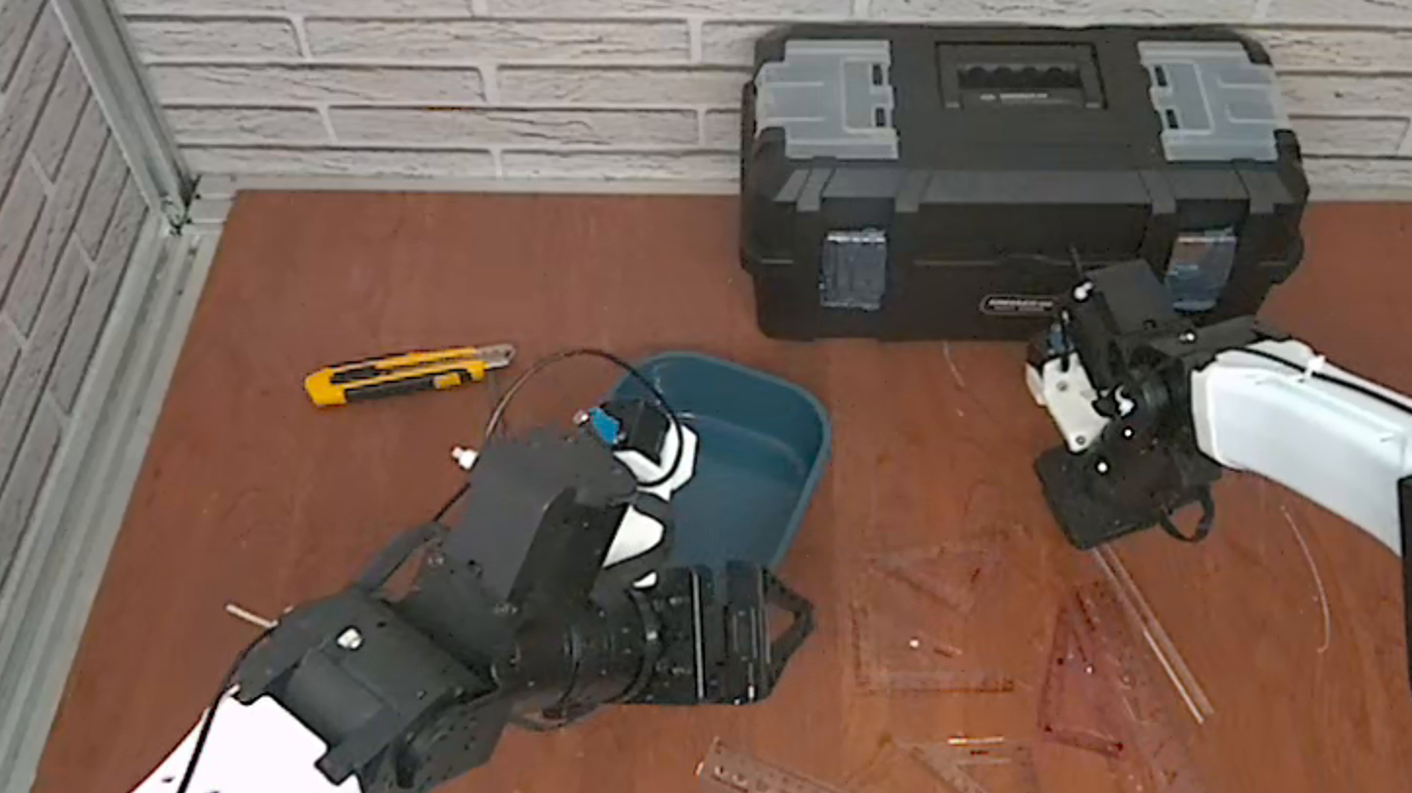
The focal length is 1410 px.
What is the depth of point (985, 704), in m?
0.940
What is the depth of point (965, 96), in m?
1.052
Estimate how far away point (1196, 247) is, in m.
1.021
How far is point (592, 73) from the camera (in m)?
1.178
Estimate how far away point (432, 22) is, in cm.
114.3
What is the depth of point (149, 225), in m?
1.258
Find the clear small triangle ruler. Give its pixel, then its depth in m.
(996, 782), 0.903 m
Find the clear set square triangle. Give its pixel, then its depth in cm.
(889, 655), 95.4 cm
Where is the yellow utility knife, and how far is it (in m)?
(391, 372), 1.097 m
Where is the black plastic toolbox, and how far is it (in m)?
(1100, 182), 0.999 m
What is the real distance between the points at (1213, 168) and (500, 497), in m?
0.638
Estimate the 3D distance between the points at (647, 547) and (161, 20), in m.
0.743
